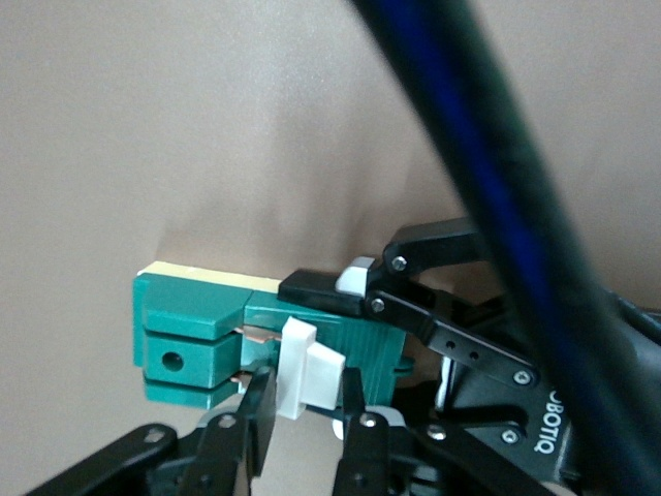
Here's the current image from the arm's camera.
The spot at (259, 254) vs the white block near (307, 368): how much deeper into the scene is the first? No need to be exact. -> 0.03 m
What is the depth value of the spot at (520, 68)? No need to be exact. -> 0.16 m
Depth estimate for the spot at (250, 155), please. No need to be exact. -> 0.17 m
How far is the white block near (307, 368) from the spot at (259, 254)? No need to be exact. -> 0.06 m
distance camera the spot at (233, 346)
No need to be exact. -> 0.16 m
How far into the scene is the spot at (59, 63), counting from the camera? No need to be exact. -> 0.17 m
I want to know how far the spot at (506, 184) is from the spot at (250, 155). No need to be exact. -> 0.11 m
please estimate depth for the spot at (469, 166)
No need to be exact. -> 0.15 m
